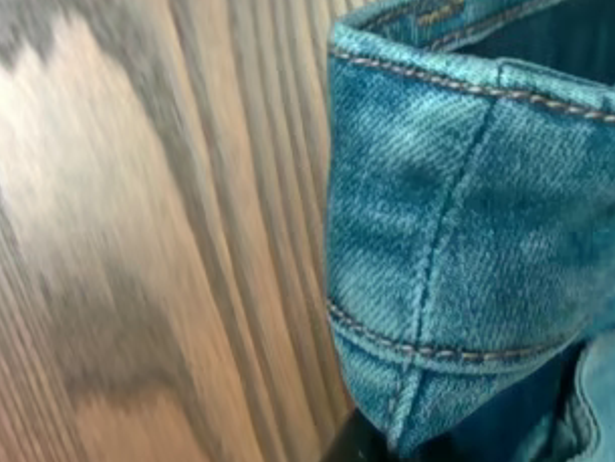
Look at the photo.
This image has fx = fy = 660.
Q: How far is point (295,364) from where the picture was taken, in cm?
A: approx. 22.9 cm
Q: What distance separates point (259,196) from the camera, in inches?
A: approx. 8.9 in
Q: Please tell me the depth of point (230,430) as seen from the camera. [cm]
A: approx. 23.4 cm
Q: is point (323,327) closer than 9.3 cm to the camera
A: nope
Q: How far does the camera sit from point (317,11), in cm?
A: approx. 21.8 cm
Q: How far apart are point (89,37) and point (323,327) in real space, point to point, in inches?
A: approx. 4.9 in
